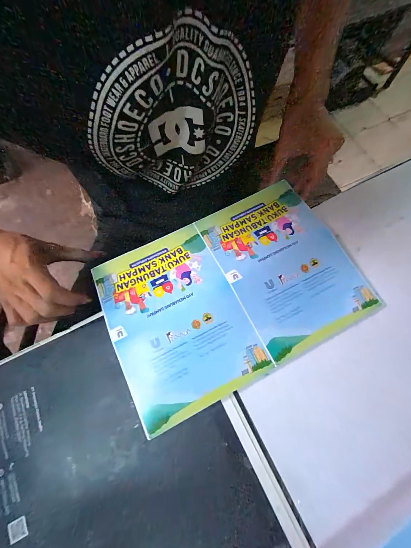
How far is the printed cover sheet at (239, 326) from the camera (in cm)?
28.5
